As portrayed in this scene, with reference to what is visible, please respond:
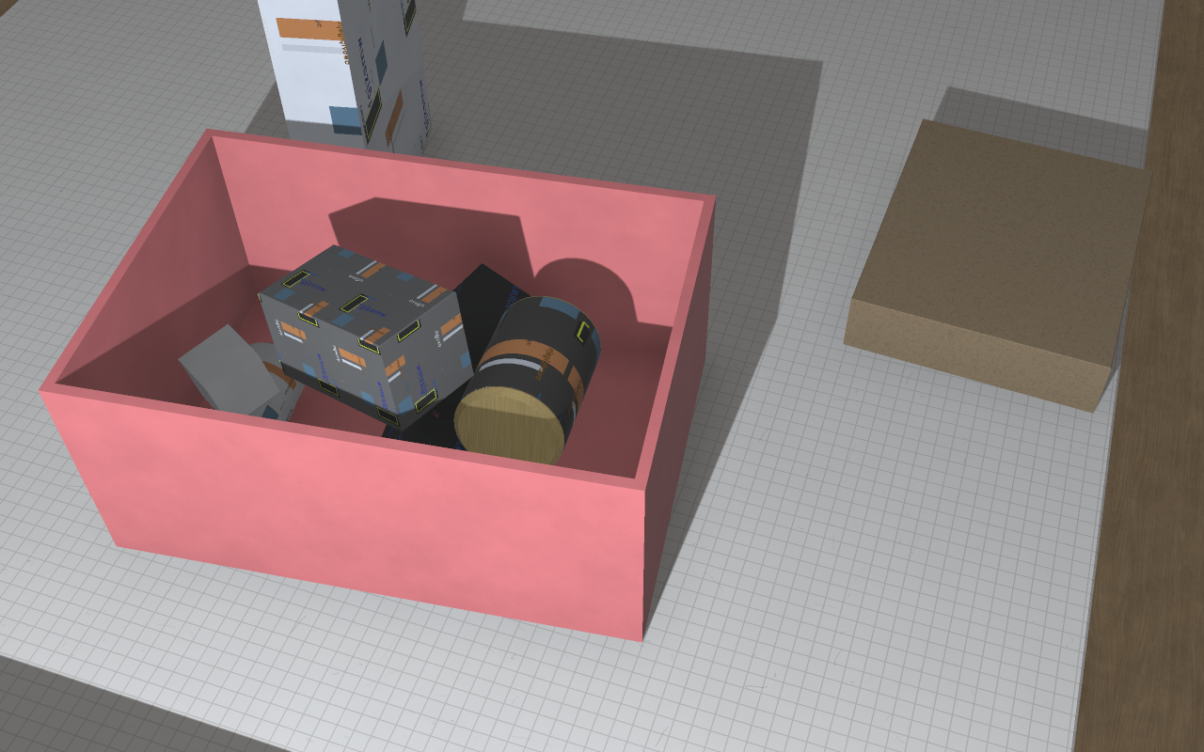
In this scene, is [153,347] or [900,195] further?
[900,195]

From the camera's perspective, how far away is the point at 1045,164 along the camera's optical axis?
114.1cm

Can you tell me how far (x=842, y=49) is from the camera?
133.9 centimetres

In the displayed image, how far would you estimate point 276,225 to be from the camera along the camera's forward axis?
1051mm

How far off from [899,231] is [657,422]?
37.5 cm

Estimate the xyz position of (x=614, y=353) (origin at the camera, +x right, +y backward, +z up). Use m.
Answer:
(0.010, -1.072, 0.017)

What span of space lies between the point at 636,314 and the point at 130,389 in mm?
371

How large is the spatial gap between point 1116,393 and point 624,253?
1.301ft

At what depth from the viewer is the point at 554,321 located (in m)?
0.908

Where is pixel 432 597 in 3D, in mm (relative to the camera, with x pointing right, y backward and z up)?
(-115, -919, -150)

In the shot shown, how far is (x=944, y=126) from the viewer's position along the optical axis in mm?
1176

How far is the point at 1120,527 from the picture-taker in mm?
2097

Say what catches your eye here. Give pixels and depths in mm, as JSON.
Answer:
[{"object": "box", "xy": [1003, 264], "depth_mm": 1063}, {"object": "block", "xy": [229, 373], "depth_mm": 933}]

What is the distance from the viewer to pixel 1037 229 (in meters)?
1.088

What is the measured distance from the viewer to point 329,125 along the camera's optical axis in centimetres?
103.2

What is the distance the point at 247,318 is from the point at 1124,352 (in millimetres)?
1712

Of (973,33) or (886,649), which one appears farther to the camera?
(973,33)

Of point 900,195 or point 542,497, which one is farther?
point 900,195
